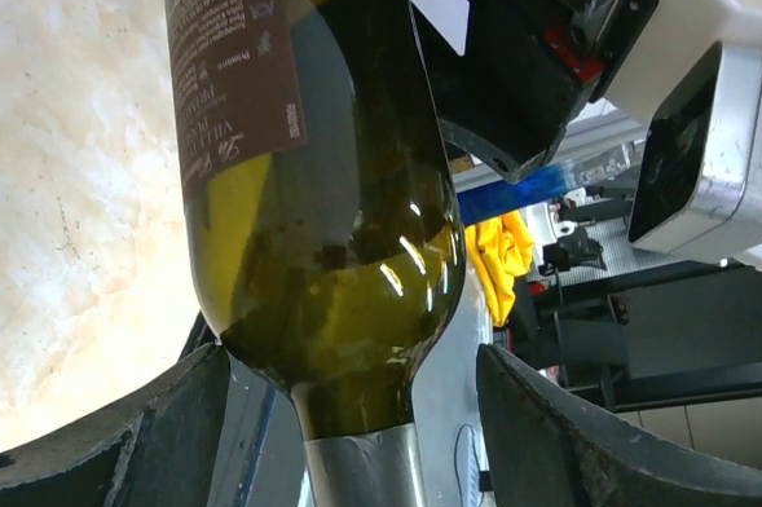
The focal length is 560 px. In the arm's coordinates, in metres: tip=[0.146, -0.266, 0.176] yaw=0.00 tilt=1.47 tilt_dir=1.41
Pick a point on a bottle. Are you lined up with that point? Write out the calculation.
Bottle: at (324, 226)
Going straight down, the gripper lands at: (350, 357)
Offset right in the image ≈ -0.035 m
Offset up in the image ≈ 0.015 m
Image right, in the arm's axes = (cos(yaw), sin(yaw)) = (cos(0.00), sin(0.00)) = (1.000, 0.000)
Image up, in the arm's axes = (-sin(yaw), cos(yaw)) = (0.000, 1.000)
Move = offset right * image right + offset up * image up = -0.035 * (1.000, 0.000) + 0.015 * (0.000, 1.000) = (-0.035, 0.015) m
Target = tip + move = (0.146, -0.266) + (-0.035, 0.015) = (0.111, -0.251) m
Distance to move = sqrt((-0.035)^2 + 0.015^2) = 0.038 m
Lined up (within 0.02 m)? 0.038 >= 0.02, so no
